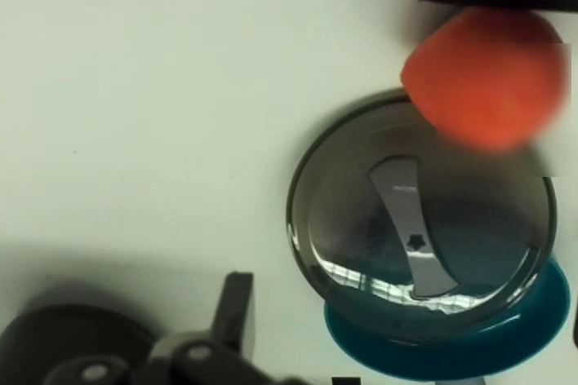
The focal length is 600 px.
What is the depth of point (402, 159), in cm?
23.7
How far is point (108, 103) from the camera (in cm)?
25.2
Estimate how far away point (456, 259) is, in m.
0.25
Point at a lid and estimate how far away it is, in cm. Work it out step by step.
Pixel: (422, 216)
Opposite edges: (298, 171), (531, 280)
Size in the image = √((531 - 298)² + (280 - 171)²) = 257 px
Actual size ≈ 10.8 cm
Distance from the camera = focal length · actual size / size in the image = 600 · 10.8 / 257 = 25.2 cm
